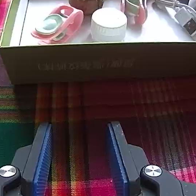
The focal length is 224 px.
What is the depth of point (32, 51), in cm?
12.4
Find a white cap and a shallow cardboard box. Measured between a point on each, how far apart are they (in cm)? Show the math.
White cap: pixel (109, 25), depth ≈ 15.7 cm
Shallow cardboard box: pixel (137, 63), depth ≈ 13.6 cm
Difference across the image ≈ 3.2 cm
Depth difference = 15.7 − 13.6 = 2.1 cm
Distance = √(difference across the image² + depth difference²) = √(3.2² + 2.1²) = 3.8 cm
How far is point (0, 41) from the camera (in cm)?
12.4
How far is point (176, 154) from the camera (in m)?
0.117
